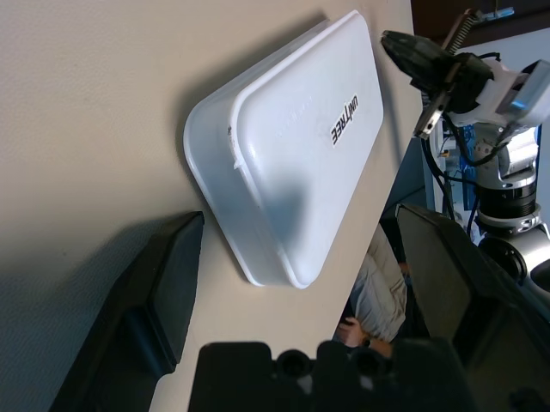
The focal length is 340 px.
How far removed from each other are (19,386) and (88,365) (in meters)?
0.038

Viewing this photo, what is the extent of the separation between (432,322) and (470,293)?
0.83 inches

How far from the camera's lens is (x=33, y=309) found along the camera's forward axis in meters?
0.086

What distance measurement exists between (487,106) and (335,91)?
0.873ft

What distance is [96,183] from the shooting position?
0.330 ft

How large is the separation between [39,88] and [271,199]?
7.5 centimetres

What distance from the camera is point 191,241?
0.110 metres

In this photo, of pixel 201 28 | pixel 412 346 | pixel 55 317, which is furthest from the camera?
pixel 201 28

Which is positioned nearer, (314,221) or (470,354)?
(470,354)

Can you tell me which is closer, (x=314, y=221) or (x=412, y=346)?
(x=412, y=346)

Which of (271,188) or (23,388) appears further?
(271,188)

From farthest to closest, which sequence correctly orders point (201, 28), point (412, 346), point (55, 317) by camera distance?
point (201, 28) > point (55, 317) > point (412, 346)

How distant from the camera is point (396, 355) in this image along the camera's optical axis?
62 millimetres

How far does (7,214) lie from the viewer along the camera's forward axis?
81mm

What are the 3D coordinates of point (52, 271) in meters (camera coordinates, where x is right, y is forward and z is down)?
(-0.060, 0.090, 0.017)

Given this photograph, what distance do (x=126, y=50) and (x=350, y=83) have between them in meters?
0.124

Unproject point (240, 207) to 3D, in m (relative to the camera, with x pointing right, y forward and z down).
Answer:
(-0.014, 0.129, 0.000)

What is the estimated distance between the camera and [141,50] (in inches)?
4.45

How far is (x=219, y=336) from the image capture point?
0.480 feet

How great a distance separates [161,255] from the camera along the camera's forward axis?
0.091m

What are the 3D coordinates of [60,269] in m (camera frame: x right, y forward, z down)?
(-0.059, 0.092, 0.017)

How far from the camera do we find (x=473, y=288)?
0.076 m

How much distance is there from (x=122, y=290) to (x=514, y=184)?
0.475 metres
